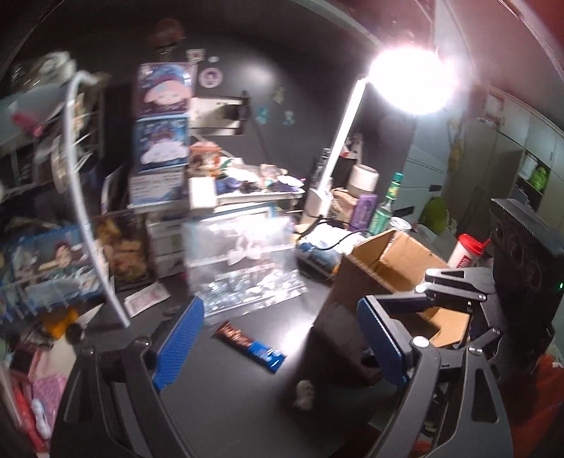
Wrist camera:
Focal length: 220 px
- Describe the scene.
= A cluttered dark desk is lit by a bright lamp, with stacked boxes, a clear plastic bag and an open cardboard box on it. A wrapped snack bar and a small pale object lie in the open area in front. Black gripper fingers with blue pads reach in from the bottom, and another robot arm is on the right.
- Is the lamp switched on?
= Yes, the lamp is glowing brightly.
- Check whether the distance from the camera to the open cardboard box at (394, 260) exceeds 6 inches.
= Yep
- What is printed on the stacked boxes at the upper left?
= Anime-style character pictures
